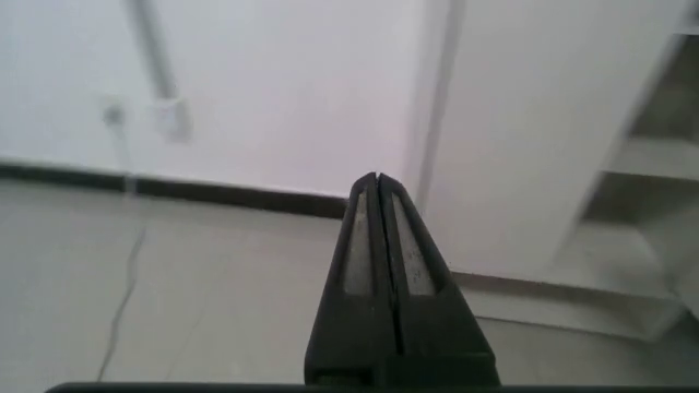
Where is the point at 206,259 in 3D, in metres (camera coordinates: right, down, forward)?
(-0.285, 0.121, 0.720)

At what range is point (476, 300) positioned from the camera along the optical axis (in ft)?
2.093

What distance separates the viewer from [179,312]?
0.636m

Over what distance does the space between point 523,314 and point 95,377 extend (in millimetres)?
723

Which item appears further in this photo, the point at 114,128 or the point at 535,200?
the point at 114,128

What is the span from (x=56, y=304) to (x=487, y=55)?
81.3cm

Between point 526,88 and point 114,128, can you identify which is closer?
point 526,88

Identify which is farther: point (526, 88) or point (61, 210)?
point (61, 210)

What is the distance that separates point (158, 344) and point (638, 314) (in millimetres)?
847

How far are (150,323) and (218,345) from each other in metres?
0.138

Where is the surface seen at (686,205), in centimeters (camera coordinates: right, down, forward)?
(52.9, 0.9, 54.0)

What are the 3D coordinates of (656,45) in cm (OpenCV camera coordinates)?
(31.0, -15.4, 34.7)

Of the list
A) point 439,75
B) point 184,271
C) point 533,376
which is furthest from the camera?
point 184,271

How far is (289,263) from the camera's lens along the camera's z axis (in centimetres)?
71.6

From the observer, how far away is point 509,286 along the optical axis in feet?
2.168

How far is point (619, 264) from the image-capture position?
58.5 centimetres

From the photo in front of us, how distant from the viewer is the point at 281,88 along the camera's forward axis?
2.169ft

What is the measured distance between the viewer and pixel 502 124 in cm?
41.1

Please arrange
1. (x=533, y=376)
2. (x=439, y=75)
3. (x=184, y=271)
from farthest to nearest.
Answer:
(x=184, y=271), (x=533, y=376), (x=439, y=75)

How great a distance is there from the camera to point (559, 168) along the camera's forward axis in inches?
17.20

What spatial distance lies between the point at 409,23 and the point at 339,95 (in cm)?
17.0

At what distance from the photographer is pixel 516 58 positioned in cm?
36.6

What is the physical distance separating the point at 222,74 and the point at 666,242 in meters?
0.821
